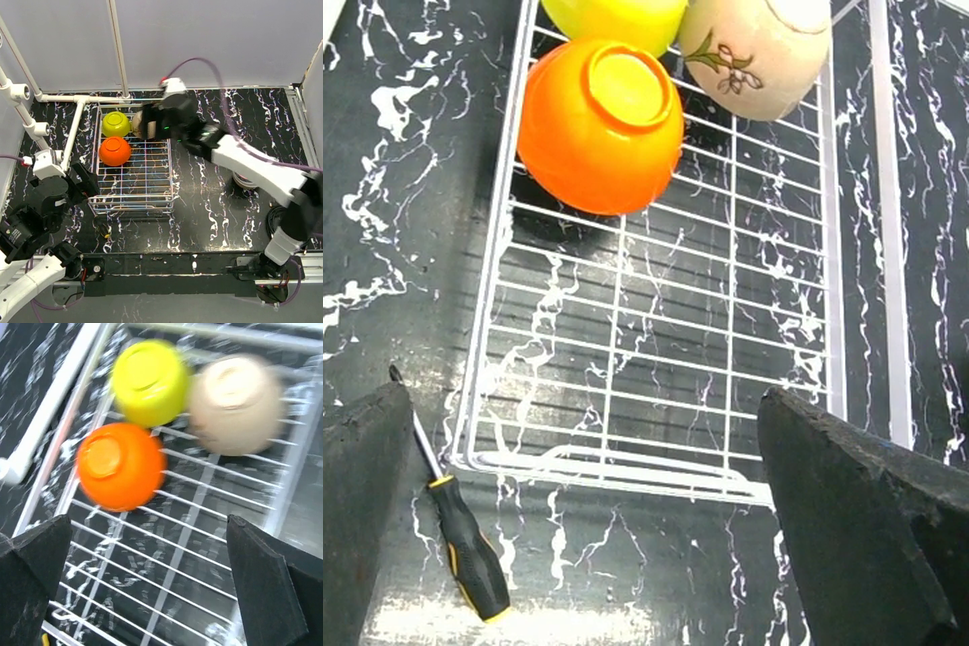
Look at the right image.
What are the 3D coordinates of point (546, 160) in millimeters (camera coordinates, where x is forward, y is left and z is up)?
(343, 59, 96)

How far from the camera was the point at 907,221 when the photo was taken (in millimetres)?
577

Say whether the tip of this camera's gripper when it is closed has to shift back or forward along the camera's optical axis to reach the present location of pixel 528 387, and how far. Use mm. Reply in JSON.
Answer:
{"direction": "forward", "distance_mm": 225}

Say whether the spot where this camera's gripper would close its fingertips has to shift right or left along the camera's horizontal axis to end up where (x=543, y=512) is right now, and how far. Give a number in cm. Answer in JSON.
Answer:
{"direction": "left", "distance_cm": 4.9}

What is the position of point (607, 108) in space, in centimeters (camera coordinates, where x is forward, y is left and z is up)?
(32.7, 2.2, 12.0)

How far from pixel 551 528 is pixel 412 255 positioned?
19.4cm

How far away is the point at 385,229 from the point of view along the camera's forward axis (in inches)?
13.95

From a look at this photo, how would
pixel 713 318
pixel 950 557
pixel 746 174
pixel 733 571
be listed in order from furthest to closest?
pixel 746 174 → pixel 713 318 → pixel 733 571 → pixel 950 557

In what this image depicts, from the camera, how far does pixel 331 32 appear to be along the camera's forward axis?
0.36m

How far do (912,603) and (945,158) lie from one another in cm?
64.0

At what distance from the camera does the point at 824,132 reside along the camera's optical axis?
1.625 ft

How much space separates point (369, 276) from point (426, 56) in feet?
0.54

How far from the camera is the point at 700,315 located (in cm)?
44.6

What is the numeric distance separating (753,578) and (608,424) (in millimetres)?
152

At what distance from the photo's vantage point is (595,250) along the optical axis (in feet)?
1.37

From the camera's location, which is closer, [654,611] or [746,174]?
[654,611]

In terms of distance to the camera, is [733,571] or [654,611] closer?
[654,611]

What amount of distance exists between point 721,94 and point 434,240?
0.762 ft

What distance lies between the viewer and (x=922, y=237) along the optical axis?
22.85 inches

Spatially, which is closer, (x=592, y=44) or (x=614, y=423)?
(x=592, y=44)

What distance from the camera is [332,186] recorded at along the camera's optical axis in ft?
1.13

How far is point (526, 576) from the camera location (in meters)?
0.34

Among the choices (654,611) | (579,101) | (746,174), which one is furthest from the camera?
(746,174)

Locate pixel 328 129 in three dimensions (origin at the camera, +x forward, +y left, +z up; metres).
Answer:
(0.352, 0.203, 0.124)

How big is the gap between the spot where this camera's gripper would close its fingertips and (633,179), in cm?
23.0

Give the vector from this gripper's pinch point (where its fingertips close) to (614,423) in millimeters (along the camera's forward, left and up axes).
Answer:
(246, 6, -49)

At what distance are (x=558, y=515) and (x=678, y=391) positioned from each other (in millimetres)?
122
